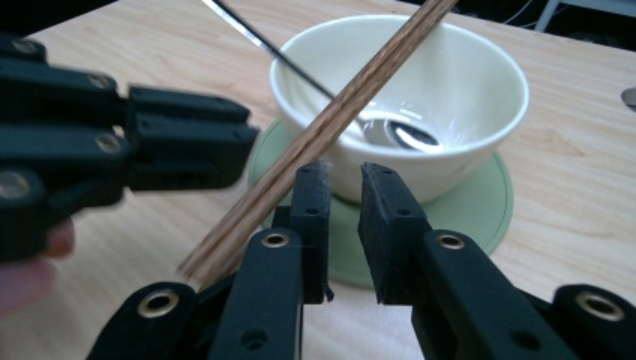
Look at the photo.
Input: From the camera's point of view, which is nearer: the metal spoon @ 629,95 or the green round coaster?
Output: green round coaster
